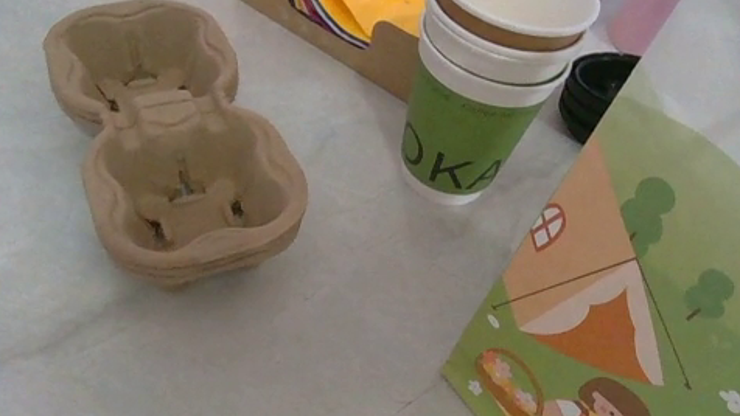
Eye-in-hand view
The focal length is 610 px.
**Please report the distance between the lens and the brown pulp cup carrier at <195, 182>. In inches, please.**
14.0 inches, roughly.

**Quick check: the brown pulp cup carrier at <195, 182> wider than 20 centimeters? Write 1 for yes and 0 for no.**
0

